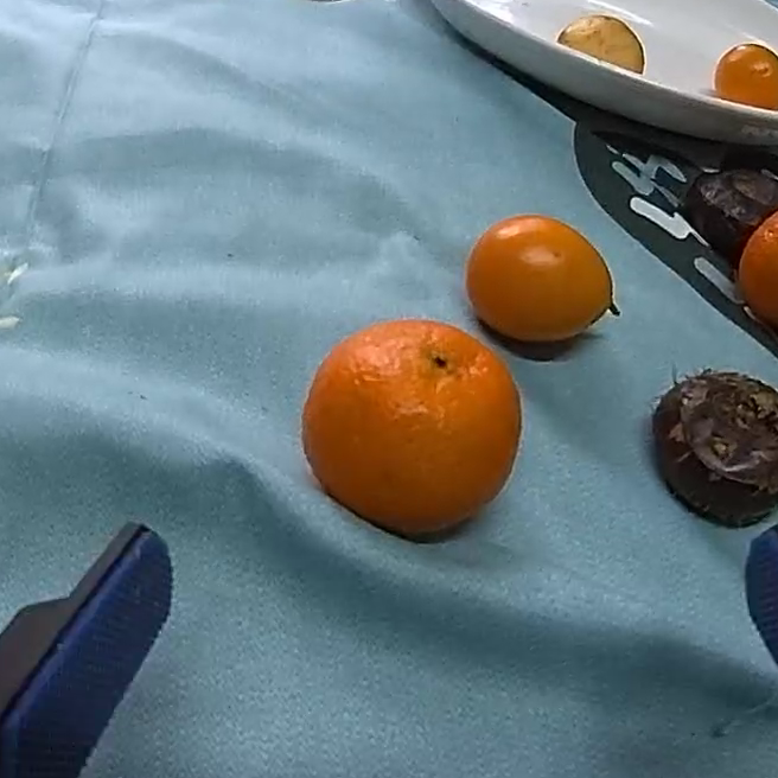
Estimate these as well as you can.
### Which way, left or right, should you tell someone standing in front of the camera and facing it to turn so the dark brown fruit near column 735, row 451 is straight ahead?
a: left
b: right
a

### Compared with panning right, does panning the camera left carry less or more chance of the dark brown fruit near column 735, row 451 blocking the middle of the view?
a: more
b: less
b

